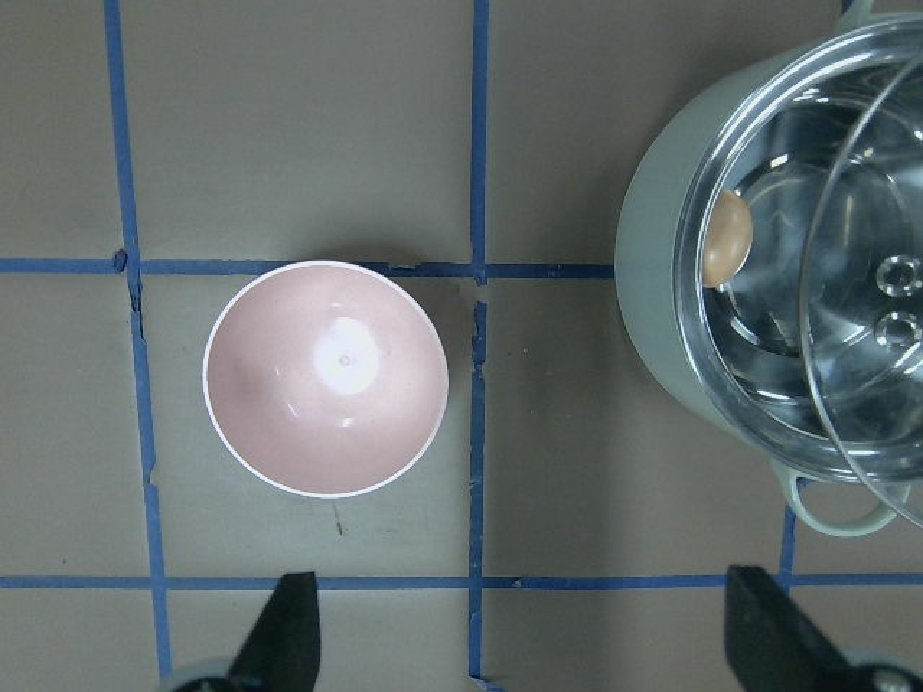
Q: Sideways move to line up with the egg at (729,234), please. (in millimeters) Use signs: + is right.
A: 144
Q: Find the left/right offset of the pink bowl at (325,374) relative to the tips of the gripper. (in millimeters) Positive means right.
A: -110
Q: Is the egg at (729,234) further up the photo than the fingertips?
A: yes
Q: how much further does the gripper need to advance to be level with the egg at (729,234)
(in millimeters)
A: 246
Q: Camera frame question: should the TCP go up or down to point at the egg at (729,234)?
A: up
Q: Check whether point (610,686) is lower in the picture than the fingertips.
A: yes
